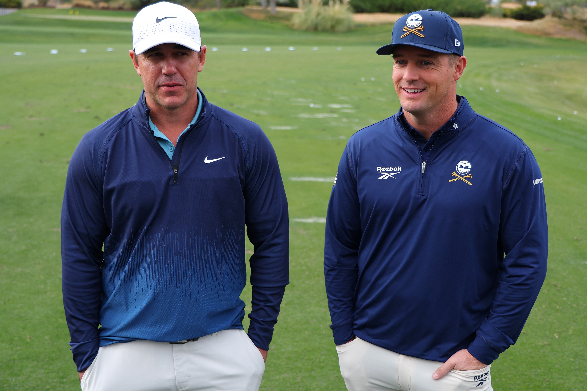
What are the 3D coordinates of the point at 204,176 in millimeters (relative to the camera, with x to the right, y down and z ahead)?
(-363, -76, 2334)

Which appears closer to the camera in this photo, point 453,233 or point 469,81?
point 453,233

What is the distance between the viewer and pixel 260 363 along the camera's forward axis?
2.47 metres

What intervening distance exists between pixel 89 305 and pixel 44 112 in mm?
9644

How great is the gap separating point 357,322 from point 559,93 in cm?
1726

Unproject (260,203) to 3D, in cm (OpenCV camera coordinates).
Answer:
(-14, 4, 251)

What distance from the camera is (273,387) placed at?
357 centimetres

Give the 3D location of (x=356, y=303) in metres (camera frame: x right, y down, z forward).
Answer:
(0.29, 0.50, 2.60)

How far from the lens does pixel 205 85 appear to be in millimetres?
14864

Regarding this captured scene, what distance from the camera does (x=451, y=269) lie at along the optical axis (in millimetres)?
2325

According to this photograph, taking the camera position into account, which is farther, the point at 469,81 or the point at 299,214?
the point at 469,81

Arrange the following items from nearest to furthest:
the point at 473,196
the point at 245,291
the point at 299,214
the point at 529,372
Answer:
1. the point at 473,196
2. the point at 529,372
3. the point at 245,291
4. the point at 299,214

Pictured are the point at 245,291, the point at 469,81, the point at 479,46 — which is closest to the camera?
the point at 245,291

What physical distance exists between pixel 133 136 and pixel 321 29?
4202cm

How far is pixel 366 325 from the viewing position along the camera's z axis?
253 cm

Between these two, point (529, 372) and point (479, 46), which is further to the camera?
point (479, 46)

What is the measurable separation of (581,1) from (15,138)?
44.1 metres

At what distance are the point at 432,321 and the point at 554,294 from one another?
3.03 m

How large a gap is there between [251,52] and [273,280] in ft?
74.1

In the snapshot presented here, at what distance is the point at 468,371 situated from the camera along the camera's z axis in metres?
2.33

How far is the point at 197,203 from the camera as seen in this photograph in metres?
2.33

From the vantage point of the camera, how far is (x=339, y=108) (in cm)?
1299

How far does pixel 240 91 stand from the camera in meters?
14.2
